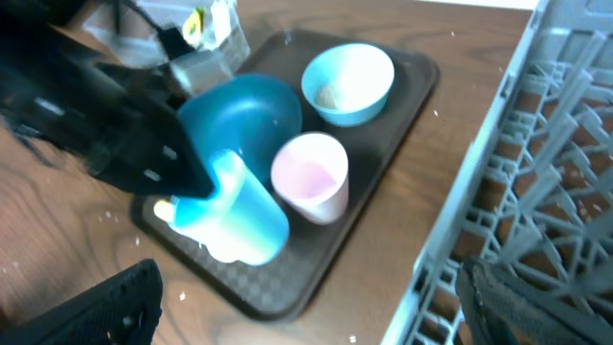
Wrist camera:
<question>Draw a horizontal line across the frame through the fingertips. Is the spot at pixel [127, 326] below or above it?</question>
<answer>below</answer>
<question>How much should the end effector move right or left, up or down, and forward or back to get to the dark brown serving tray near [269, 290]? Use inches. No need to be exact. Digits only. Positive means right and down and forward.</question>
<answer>[-2, +7, +7]</answer>
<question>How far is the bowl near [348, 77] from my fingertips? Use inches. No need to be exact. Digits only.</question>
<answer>16</answer>
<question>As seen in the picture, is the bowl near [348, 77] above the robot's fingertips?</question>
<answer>yes</answer>
